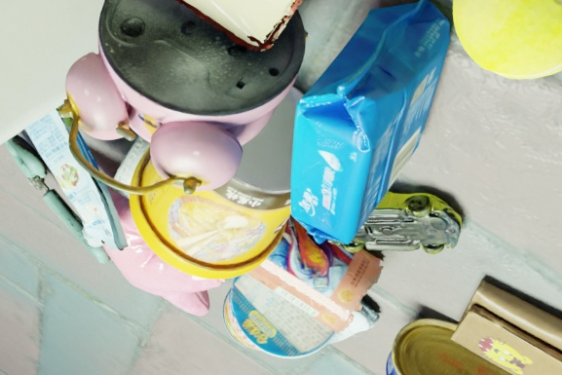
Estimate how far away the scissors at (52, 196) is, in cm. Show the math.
Edges: (11, 138), (103, 263)
Actual span across the line of sight: about 15.2 cm
Span in the image = sqrt((103 - 11)^2 + (263 - 138)^2) = 155 px
Focal length: about 890 px
Distance from the camera = focal length * actual span / span in the image = 890 * 15.2 / 155 = 87.3 cm
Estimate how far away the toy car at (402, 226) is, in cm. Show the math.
Edges: (342, 246), (462, 219)
Actual span across the line of sight: about 8.7 cm
Span in the image = sqrt((462 - 342)^2 + (246 - 219)^2) = 123 px
Distance from the camera = focal length * actual span / span in the image = 890 * 8.7 / 123 = 63.0 cm
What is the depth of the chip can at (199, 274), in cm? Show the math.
Edges: (108, 252), (376, 281)
Actual span across the line of sight: about 21.5 cm
Span in the image = sqrt((376 - 108)^2 + (281 - 252)^2) = 270 px
Distance from the camera = focal length * actual span / span in the image = 890 * 21.5 / 270 = 70.9 cm
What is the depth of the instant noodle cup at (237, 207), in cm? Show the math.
Edges: (128, 207), (300, 94)
Actual span across the line of sight: about 14.2 cm
Span in the image = sqrt((300 - 128)^2 + (207 - 94)^2) = 206 px
Distance from the camera = focal length * actual span / span in the image = 890 * 14.2 / 206 = 61.3 cm
